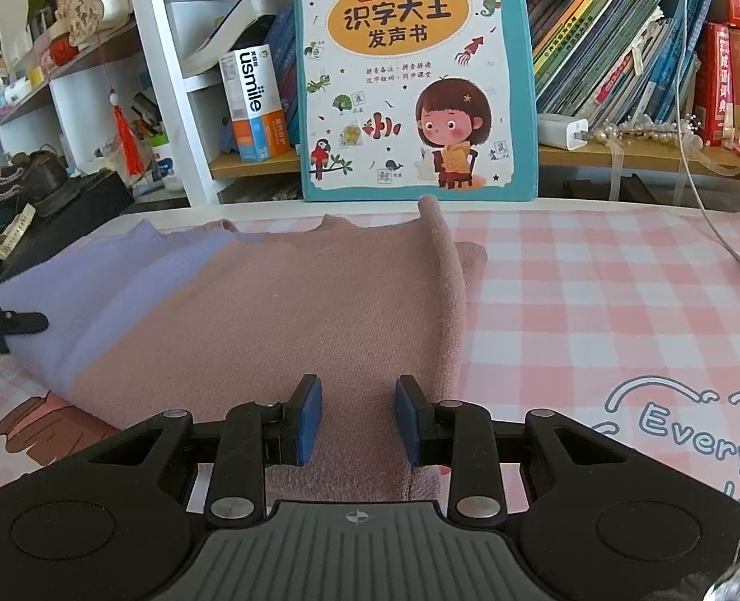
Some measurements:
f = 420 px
From where the picture was taken, the spot at <23, 393> is about 23.0 cm away.
From where the picture was taken, the spot at <388, 119> is about 37.6 cm away.
From where the picture was taken, the spot at <521, 335> is about 21.1 cm away.
